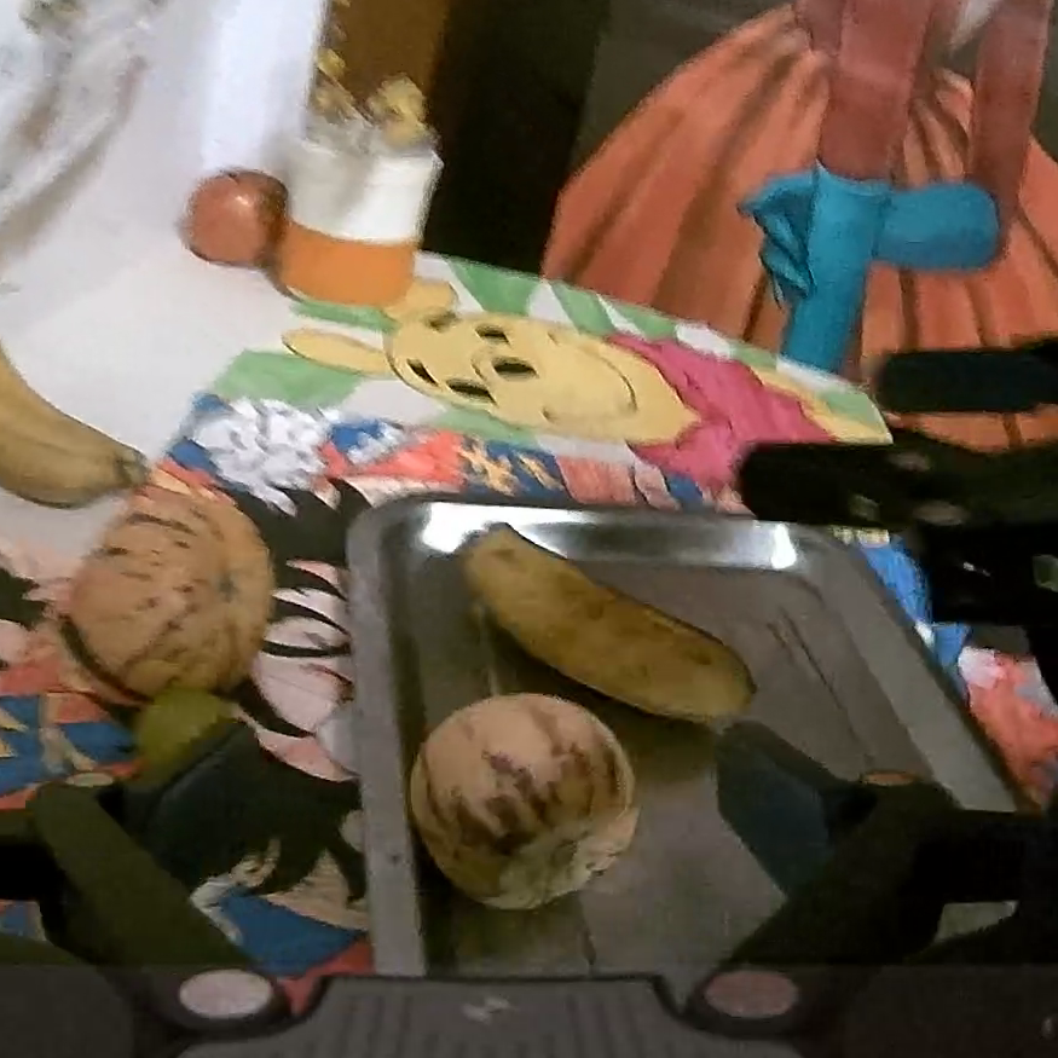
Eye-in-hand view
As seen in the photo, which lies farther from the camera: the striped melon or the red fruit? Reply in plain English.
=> It would be the red fruit.
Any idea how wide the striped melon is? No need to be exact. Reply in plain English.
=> Probably around 2 inches.
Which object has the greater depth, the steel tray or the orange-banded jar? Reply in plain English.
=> The orange-banded jar, by depth.
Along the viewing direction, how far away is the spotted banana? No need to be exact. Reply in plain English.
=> I'd estimate 10 inches.
